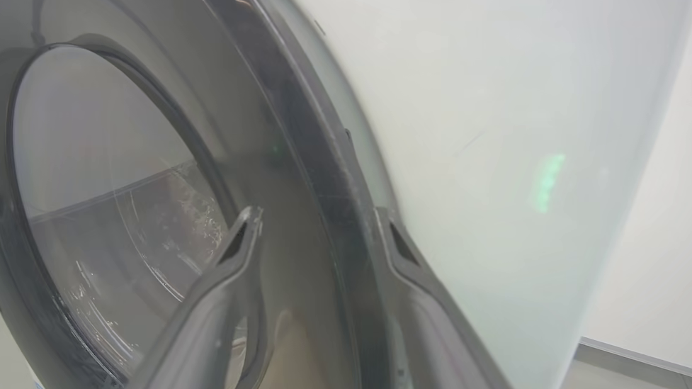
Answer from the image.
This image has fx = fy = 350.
i need the depth for the surface at (7, 387)
=> Approximately 534 millimetres
Which is nearer to the camera, would you say: the surface at (596, 362) or the surface at (603, 56)?
=> The surface at (603, 56)
How much farther than the surface at (640, 1) is the surface at (582, 355) from the camera?
=> Approximately 714 millimetres
Estimate how far from the lens the surface at (675, 168) is.
=> Approximately 612 millimetres
How far apart are the surface at (622, 282) and the surface at (582, 355) in real space, point to point?
=> Approximately 216 millimetres
Depth to the surface at (622, 282), please.
=> Approximately 700 millimetres
Using depth, how far is the surface at (596, 362) from the surface at (675, 168)?
=> Approximately 442 millimetres
